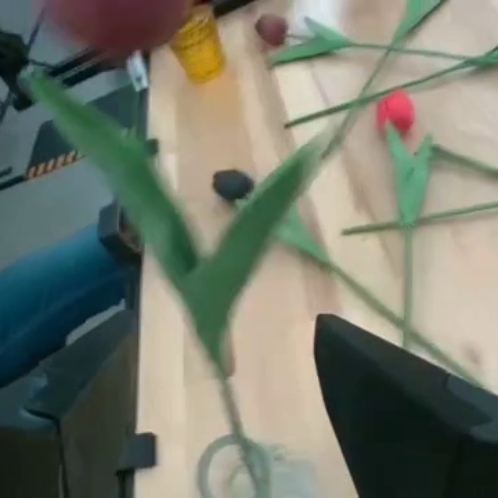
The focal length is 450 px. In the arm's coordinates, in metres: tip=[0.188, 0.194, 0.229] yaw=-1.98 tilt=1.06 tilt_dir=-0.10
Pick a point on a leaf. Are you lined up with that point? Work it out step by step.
Leaf: pixel (116, 151)
Spot straight below the gripper: (389, 476)
Error right in the picture ≈ -0.012 m
Error up in the picture ≈ 0.035 m
Picture right, in the arm's axes = (cos(yaw), sin(yaw)) = (cos(-1.98), sin(-1.98)) = (-0.398, -0.917)
Picture up, in the arm's axes = (-sin(yaw), cos(yaw)) = (0.917, -0.398)
Move = error right · picture right + error up · picture up = -0.012 · (-0.398, -0.917) + 0.035 · (0.917, -0.398) = (0.037, -0.003) m
Goal = tip + move = (0.188, 0.194) + (0.037, -0.003) = (0.225, 0.191) m
Length of the move = √(0.037² + (-0.003)²) = 0.037 m
Lined up (within 0.02 m)? 0.037 ≥ 0.02, so no
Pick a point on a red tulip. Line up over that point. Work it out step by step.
Red tulip: pixel (396, 109)
Spot straight below the gripper: (389, 476)
Error right in the picture ≈ 0.083 m
Error up in the picture ≈ 0.300 m
Picture right, in the arm's axes = (cos(yaw), sin(yaw)) = (cos(-1.98), sin(-1.98)) = (-0.398, -0.917)
Picture up, in the arm's axes = (-sin(yaw), cos(yaw)) = (0.917, -0.398)
Move = error right · picture right + error up · picture up = 0.083 · (-0.398, -0.917) + 0.300 · (0.917, -0.398) = (0.242, -0.196) m
Goal = tip + move = (0.188, 0.194) + (0.242, -0.196) = (0.430, -0.002) m
Length of the move = √(0.242² + (-0.196)²) = 0.311 m
Lined up to begin with (within 0.02 m)? 0.311 ≥ 0.02, so no
